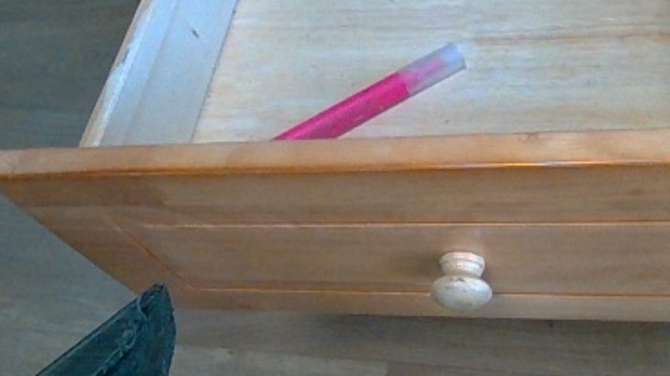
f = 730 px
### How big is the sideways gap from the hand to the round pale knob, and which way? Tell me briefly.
1.7 centimeters right.

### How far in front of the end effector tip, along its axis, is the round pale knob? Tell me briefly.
Estimated 14.1 centimeters.

